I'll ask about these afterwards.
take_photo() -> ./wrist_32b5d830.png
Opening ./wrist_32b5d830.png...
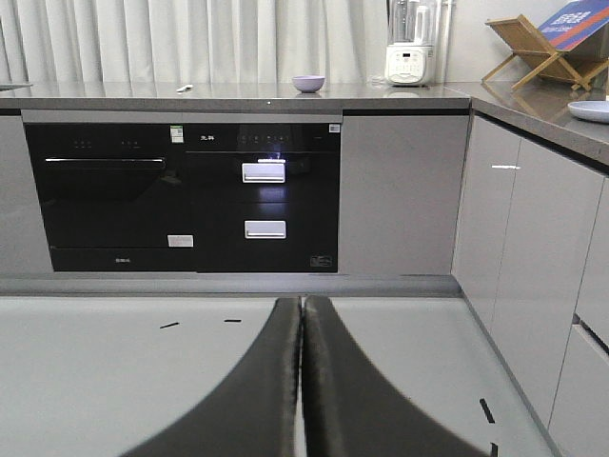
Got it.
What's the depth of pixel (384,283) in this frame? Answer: 6.4 ft.
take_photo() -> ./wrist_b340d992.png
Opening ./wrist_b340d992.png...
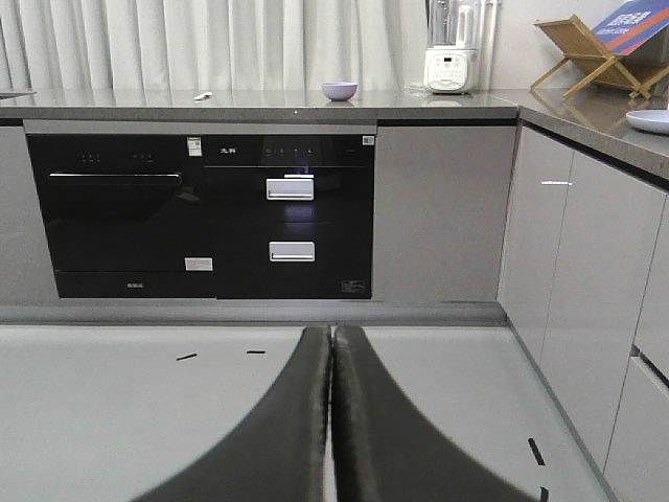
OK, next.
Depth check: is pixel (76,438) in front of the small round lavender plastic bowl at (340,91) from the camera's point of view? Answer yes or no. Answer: Yes.
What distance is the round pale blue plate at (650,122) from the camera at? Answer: 3.7 ft.
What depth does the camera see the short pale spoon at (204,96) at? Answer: 6.5 ft.
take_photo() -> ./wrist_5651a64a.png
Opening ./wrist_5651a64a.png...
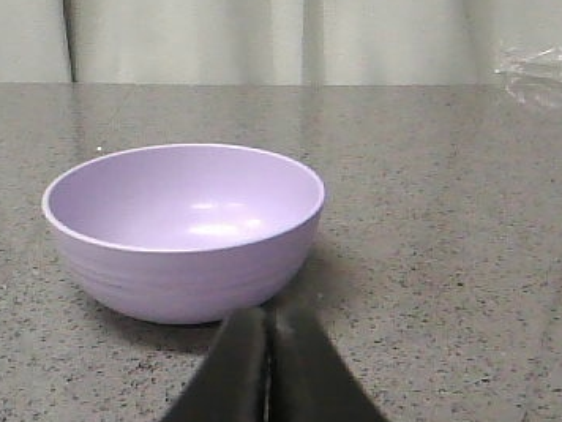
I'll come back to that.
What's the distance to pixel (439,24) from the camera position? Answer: 2.6 ft.
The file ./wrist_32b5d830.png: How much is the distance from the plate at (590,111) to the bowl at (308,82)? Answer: 3.2 ft.
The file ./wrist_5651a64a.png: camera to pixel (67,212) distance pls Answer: 1.2 ft.
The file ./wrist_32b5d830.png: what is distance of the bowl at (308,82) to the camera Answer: 5.9 ft.
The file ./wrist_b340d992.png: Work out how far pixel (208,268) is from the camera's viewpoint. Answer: 6.3 ft.
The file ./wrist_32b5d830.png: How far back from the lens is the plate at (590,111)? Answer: 3.7 ft.
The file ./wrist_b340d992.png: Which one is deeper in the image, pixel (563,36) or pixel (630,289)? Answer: Pixel (563,36).
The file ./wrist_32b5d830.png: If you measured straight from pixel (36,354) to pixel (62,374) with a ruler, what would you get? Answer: 0.6 ft.
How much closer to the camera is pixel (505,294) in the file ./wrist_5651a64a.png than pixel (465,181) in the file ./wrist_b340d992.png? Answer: 4.4 ft.
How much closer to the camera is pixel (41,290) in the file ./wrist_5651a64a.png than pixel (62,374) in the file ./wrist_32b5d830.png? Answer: 3.7 ft.
